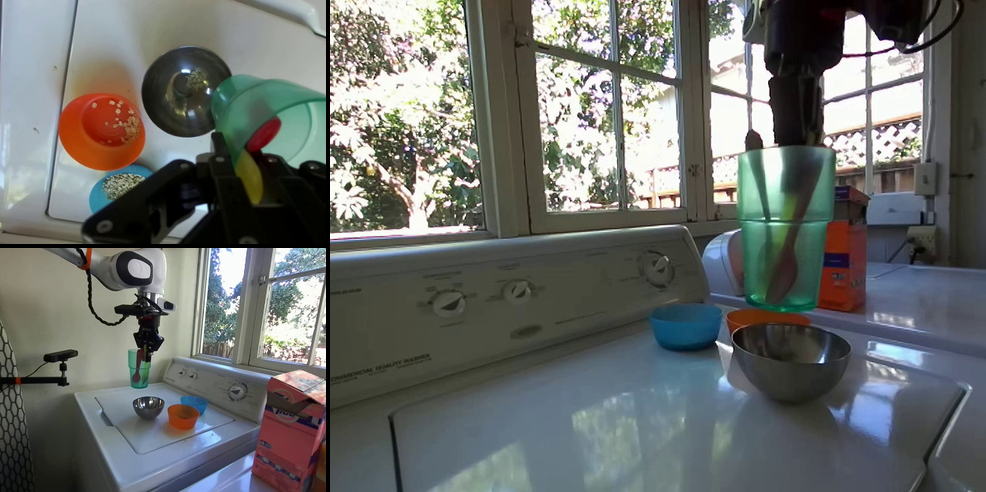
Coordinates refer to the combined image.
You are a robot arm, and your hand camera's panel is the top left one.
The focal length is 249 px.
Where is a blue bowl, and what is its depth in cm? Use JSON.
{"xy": [97, 196], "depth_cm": 41.1}
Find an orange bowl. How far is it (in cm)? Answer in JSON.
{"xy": [96, 153], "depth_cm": 38.8}
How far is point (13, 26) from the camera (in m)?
0.328
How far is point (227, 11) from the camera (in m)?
0.346
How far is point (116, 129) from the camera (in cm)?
39.1
